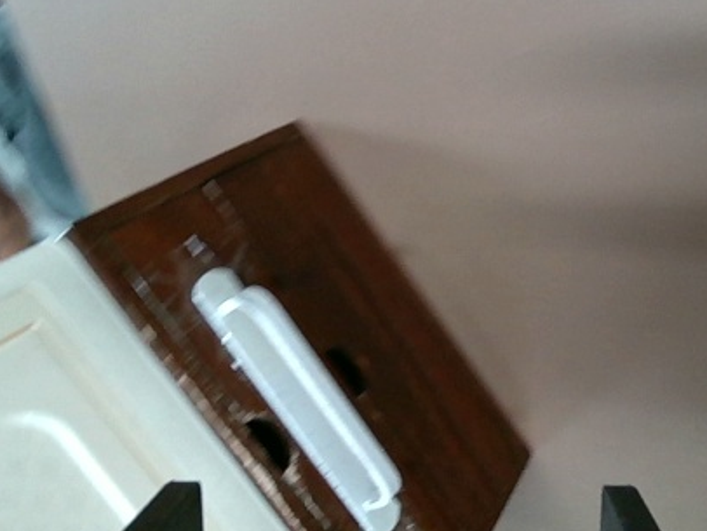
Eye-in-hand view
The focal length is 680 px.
> Give the lateral move that would center the gripper on the white bar handle. Roughly is fine. Reply in plain English.
Around 0.08 metres to the left.
> fingertips to the white bar handle, forward component along the tool axis only? Roughly is fine. Reply in plain English.
Still 0.26 metres.
